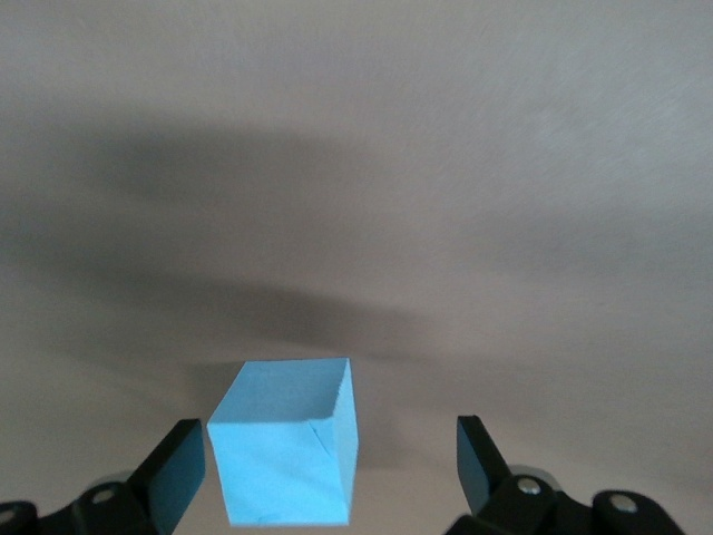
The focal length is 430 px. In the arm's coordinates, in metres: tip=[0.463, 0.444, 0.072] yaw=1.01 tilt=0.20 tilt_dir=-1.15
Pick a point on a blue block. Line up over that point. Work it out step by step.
Blue block: pixel (283, 424)
Where the gripper would land: (353, 340)
Offset right in the picture ≈ -0.022 m
Offset up in the picture ≈ -0.009 m
Picture right, in the arm's axes = (cos(yaw), sin(yaw)) = (cos(1.01), sin(1.01)) = (0.532, 0.847)
Picture up, in the arm's axes = (-sin(yaw), cos(yaw)) = (-0.847, 0.532)
Move = offset right × picture right + offset up × picture up = -0.022 × (0.532, 0.847) + (-0.009) × (-0.847, 0.532) = (-0.004, -0.023) m
Target = tip + move = (0.463, 0.444) + (-0.004, -0.023) = (0.459, 0.421) m
Distance to move = √((-0.004)² + (-0.023)²) = 0.023 m
Lined up before the move (within 0.02 m)? 0.023 ≥ 0.02, so no
